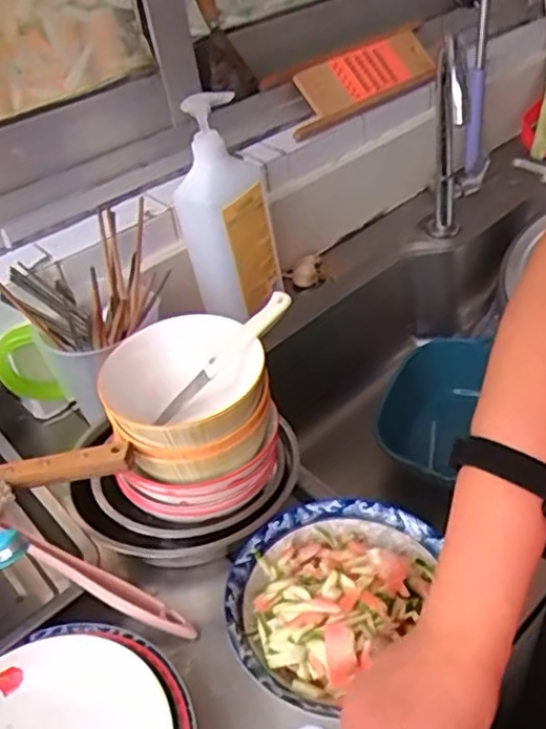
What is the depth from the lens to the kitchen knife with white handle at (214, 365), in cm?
63.0
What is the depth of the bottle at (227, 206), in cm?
81.4
